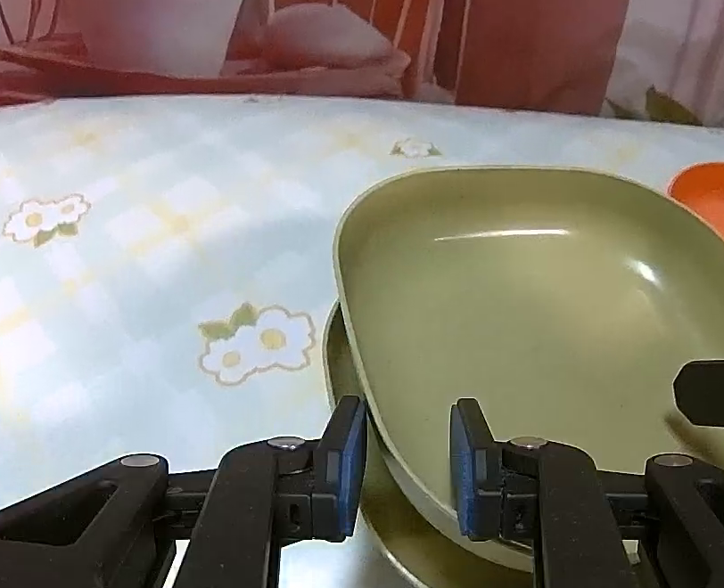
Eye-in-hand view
What's the camera's distance to the spot at (x=130, y=368)?
Options: 247 mm | 140 mm | 437 mm
Answer: 247 mm
Please determine how far apart the spot at (x=618, y=584) and the spot at (x=239, y=192) are.
Options: 136 mm | 284 mm | 1250 mm | 596 mm
Answer: 284 mm
Taking the spot at (x=629, y=384) as the closer one, how much farther is the spot at (x=628, y=74)?
Options: 245 mm | 495 mm
Answer: 245 mm
Depth of the spot at (x=200, y=423) from the viewer?
Options: 135 mm | 402 mm | 233 mm | 78 mm
Answer: 233 mm
please estimate depth for the spot at (x=239, y=192)
Options: 169 mm | 322 mm | 614 mm
Answer: 322 mm
